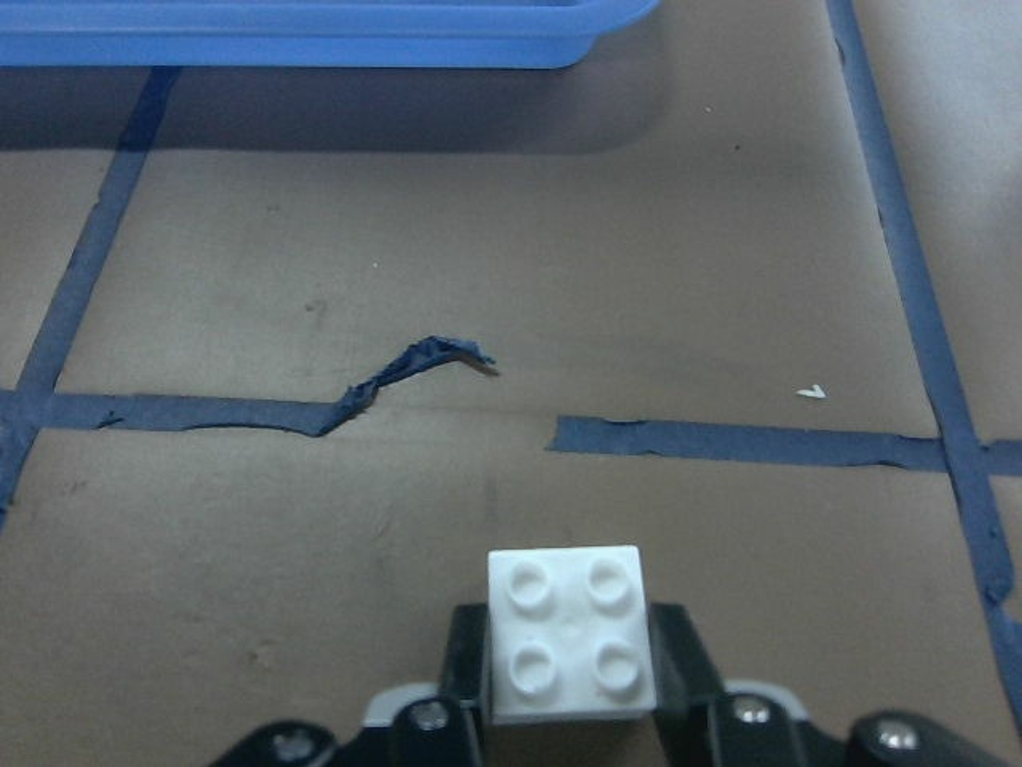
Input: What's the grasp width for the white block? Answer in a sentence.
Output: It's about 1.2 in across.
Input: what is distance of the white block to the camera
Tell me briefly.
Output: Roughly 5.8 in.
